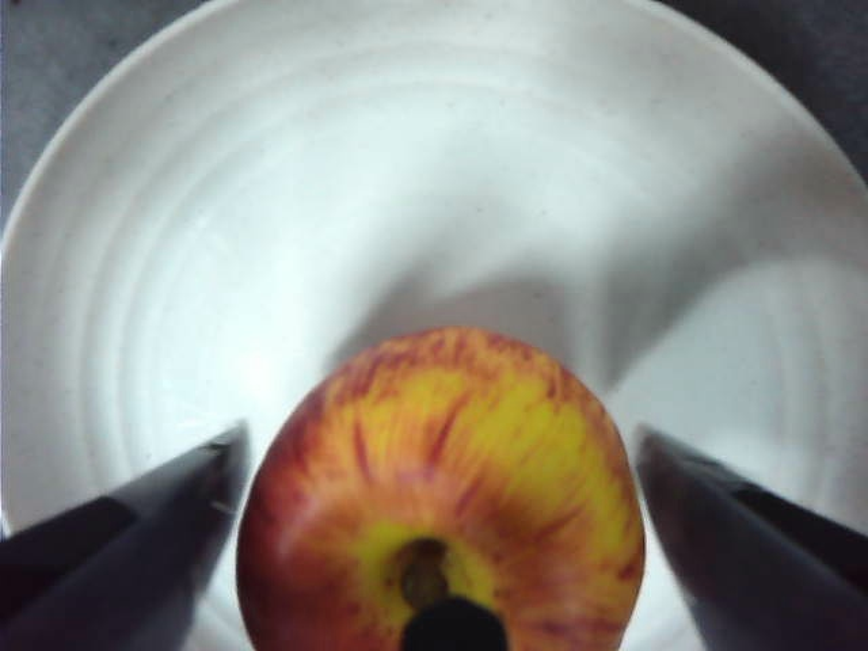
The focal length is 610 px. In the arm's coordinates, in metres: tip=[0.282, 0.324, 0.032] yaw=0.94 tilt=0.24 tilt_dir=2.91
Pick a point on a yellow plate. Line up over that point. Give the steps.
Yellow plate: pixel (407, 178)
Going straight down, the gripper lands at: (444, 441)
Gap right in the image ≈ -0.010 m
Gap up in the image ≈ 0.057 m
Image right, in the arm's axes = (cos(yaw), sin(yaw)) = (cos(0.94), sin(0.94)) = (0.590, 0.808)
Image up, in the arm's axes = (-sin(yaw), cos(yaw)) = (-0.808, 0.590)
Move = gap right × image right + gap up × image up = -0.010 × (0.590, 0.808) + 0.057 × (-0.808, 0.590) = (-0.052, 0.026) m
Target = tip + move = (0.282, 0.324) + (-0.052, 0.026) = (0.230, 0.350) m
Length of the move = √((-0.052)² + 0.026²) = 0.058 m
Already lined up (within 0.02 m)? 0.058 ≥ 0.02, so no
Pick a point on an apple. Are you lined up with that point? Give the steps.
Apple: pixel (442, 495)
Going straight down, the gripper lands at: (444, 441)
Gap right in the image ≈ 0.003 m
Gap up in the image ≈ 0.010 m, ignoring height (the point only appears below the landing spot because of the viewpoint)
Image right, in the arm's axes = (cos(yaw), sin(yaw)) = (cos(0.94), sin(0.94)) = (0.590, 0.808)
Image up, in the arm's axes = (-sin(yaw), cos(yaw)) = (-0.808, 0.590)
Move = gap right × image right + gap up × image up = 0.003 × (0.590, 0.808) + 0.010 × (-0.808, 0.590) = (-0.006, 0.008) m
Target = tip + move = (0.282, 0.324) + (-0.006, 0.008) = (0.276, 0.332) m
Length of the move = √((-0.006)² + 0.008²) = 0.010 m
Lined up (within 0.02 m)? 0.010 < 0.02, so yes
